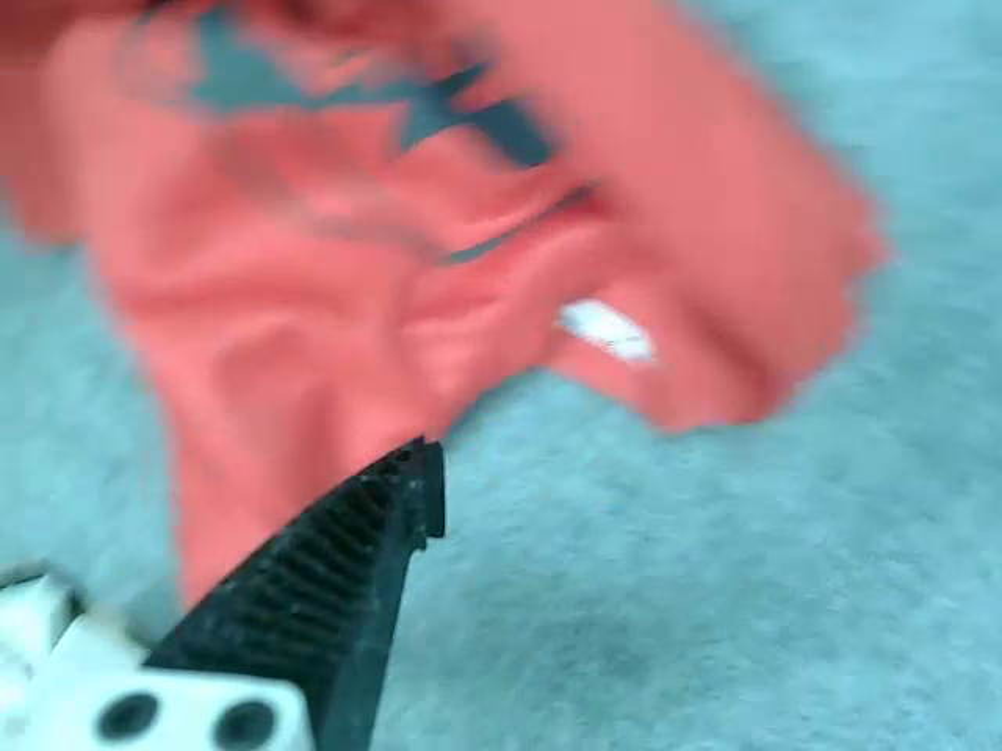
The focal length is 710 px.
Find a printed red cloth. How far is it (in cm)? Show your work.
Location: (393, 266)
Endpoints: (106, 298), (761, 86)
Size in the image = sqrt((761 - 106)^2 + (298 - 86)^2) = 688 px
True size ≈ 20.9 cm
Distance from the camera = focal length * true size / size in the image = 710 * 20.9 / 688 = 21.6 cm
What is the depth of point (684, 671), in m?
0.296
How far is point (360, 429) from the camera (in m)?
0.242
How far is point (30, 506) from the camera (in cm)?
25.3
